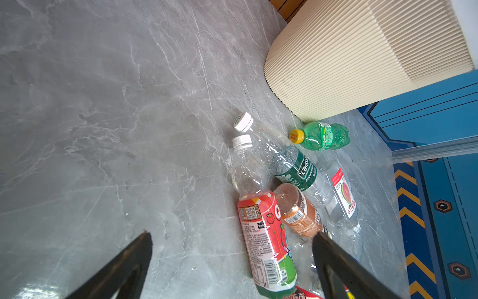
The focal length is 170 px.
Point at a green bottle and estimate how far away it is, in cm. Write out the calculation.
Location: (321, 136)
Opposite edges: (319, 122), (319, 150)
Size in the image = 150 - 122 = 28 px
Real size ≈ 5.9 cm
Depth = focal length * real size / size in the image = 170 * 5.9 / 28 = 35.8 cm
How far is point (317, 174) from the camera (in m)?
0.30
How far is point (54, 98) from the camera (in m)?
0.18
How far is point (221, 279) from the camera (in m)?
0.24
